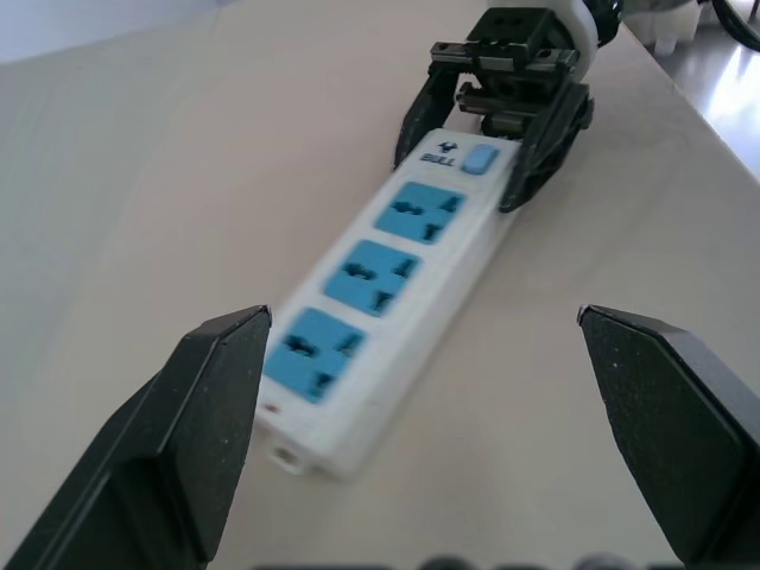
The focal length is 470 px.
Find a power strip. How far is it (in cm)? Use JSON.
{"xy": [354, 335], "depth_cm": 18.4}
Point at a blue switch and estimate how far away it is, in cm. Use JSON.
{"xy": [481, 157], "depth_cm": 22.5}
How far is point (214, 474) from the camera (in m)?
0.071
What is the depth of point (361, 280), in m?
0.201
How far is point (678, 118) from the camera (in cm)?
27.4
